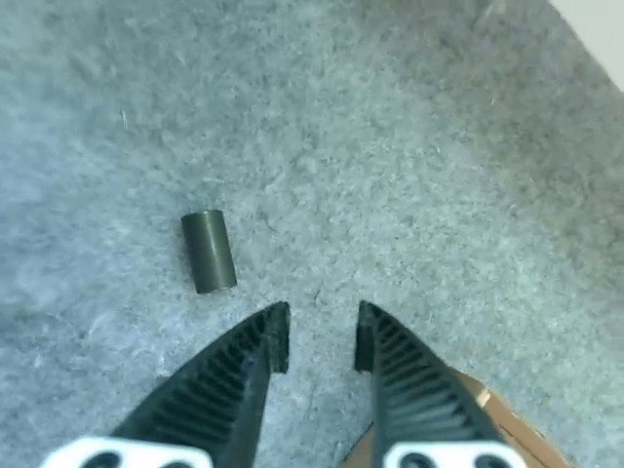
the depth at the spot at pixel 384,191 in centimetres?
22.4
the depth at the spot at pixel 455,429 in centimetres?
8.3
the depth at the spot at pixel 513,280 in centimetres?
24.2
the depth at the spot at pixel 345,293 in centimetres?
21.7
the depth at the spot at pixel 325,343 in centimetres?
21.3
